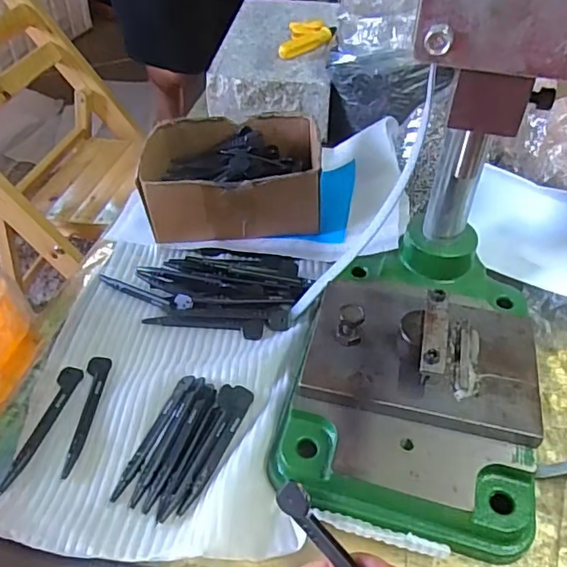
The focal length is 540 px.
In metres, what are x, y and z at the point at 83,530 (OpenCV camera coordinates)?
(-0.118, 0.146, 0.319)

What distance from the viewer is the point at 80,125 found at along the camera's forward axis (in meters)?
1.070

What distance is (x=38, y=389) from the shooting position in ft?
1.289

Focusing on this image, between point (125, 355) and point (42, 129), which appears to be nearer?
point (125, 355)

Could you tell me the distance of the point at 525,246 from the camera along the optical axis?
1.510 feet

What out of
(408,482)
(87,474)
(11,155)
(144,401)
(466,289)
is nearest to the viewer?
(408,482)

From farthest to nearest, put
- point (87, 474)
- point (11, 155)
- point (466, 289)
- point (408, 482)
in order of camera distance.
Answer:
point (11, 155) > point (466, 289) > point (87, 474) > point (408, 482)

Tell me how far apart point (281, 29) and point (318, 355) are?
467mm

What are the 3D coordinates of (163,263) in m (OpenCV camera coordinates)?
(-0.109, -0.018, 0.491)

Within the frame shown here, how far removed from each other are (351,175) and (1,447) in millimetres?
398

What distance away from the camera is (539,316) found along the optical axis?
438 millimetres

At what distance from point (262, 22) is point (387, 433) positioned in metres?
0.546

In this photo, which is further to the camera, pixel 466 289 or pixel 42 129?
pixel 42 129

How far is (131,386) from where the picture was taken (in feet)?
1.304

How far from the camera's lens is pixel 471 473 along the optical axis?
1.038 ft

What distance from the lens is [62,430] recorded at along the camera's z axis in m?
0.369

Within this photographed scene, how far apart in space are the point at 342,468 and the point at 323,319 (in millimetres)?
107

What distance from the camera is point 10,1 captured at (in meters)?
0.928

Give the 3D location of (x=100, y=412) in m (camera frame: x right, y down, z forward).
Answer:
(-0.130, 0.091, 0.382)

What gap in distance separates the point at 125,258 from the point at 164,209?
0.061 meters

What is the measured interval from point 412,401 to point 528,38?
214mm

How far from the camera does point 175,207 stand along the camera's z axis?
47.3 centimetres

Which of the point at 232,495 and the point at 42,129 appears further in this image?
the point at 42,129
